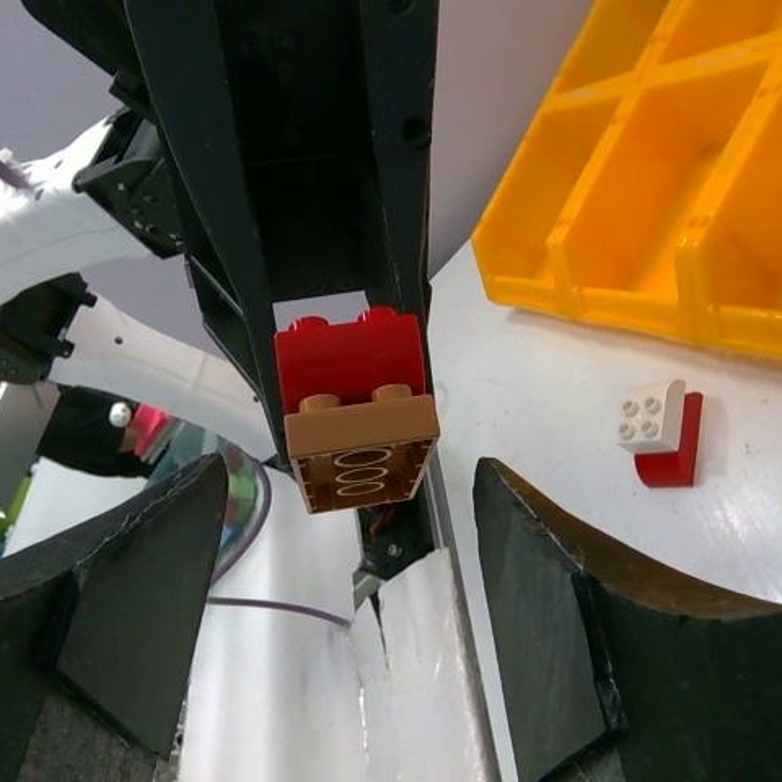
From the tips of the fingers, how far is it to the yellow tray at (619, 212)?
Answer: About 41.6 cm straight-line.
